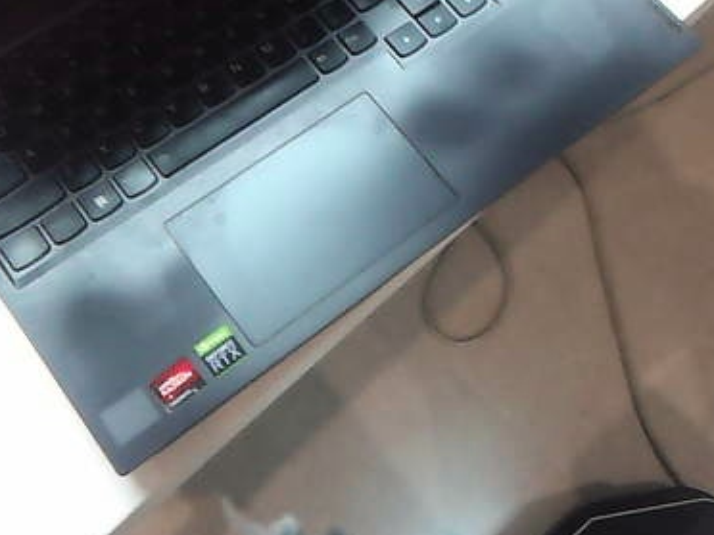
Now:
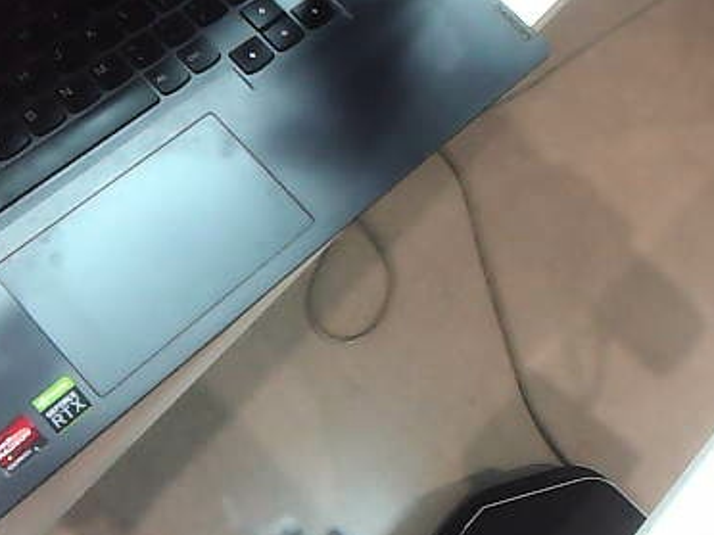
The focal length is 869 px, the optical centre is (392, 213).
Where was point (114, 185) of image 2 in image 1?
[274, 154]
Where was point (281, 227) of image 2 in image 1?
[426, 202]
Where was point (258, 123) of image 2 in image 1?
[408, 103]
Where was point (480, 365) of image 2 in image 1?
[594, 377]
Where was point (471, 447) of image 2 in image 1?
[581, 459]
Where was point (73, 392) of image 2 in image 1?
[231, 340]
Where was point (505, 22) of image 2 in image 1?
[656, 15]
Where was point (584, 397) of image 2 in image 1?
[701, 419]
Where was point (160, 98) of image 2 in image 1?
[319, 77]
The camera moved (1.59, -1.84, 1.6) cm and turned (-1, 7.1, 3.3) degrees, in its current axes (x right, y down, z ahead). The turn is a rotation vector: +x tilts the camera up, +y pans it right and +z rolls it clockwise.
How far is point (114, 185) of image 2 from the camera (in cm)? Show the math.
Match in image 1: (274, 154)
Lens distortion: small
Corrected for the turn = (274, 154) rotated by (1, -7.1, -3.3) degrees = (158, 147)
Shift in x = 158 - 114 = 44 px
Pixels from centre = 158 - 392 = -234 px
Depth = (focal length · move right - pixels from centre · move ahead) / shift = (869 · 1.59 - (-234) · 1.6) / 44 = (1381.71 - (-374.4)) / 44 = 1756.11 / 44 = 39.9 cm
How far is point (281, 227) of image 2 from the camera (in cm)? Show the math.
Match in image 1: (426, 202)
Lens distortion: small
Corrected for the turn = (426, 202) rotated by (1, -7.1, -3.3) degrees = (317, 188)
Shift in y = 188 - 227 = -39 px
Pixels from centre = 188 - 213 = -25 px
Depth = (focal length · move down - pixels from centre · move ahead) / shift = (869 · (-1.84) - (-25) · 1.6) / (-39) = (-1598.96 - (-40)) / (-39) = -1558.96 / (-39) = 40.0 cm
